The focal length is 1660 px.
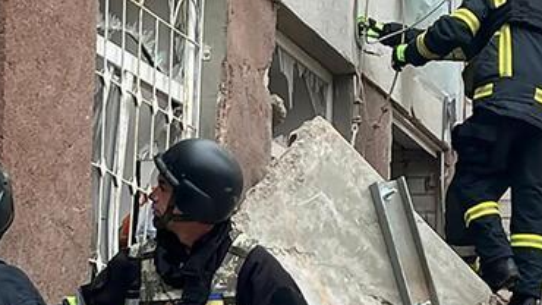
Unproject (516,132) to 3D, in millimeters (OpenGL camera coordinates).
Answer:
(1223, 99, -8296)

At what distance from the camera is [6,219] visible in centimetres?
421

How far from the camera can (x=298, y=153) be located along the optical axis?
750cm

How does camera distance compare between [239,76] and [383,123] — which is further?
[383,123]

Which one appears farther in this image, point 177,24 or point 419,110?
point 419,110

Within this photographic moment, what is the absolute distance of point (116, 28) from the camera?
22.9 ft

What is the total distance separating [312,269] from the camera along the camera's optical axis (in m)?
7.22

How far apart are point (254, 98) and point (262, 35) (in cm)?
37

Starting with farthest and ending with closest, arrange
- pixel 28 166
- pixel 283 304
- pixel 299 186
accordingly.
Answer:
pixel 299 186 > pixel 28 166 > pixel 283 304

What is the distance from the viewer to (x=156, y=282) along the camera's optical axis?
4.80m

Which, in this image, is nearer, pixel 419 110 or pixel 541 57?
pixel 541 57

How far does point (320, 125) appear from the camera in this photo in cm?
768

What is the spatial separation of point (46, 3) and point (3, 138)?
1.99 feet

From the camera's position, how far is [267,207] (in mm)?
7237

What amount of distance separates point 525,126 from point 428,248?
83cm

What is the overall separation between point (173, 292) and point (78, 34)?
1.76 meters

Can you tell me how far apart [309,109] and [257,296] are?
5.32 m

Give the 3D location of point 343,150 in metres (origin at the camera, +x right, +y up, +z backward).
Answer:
(0.34, 0.01, -7.71)

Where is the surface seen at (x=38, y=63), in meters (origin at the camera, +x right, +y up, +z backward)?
(-0.83, 0.32, -5.94)

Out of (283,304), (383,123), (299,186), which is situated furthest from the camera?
(383,123)

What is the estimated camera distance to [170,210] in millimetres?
4773

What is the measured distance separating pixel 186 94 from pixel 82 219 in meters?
1.54

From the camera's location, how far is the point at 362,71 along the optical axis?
10.1m
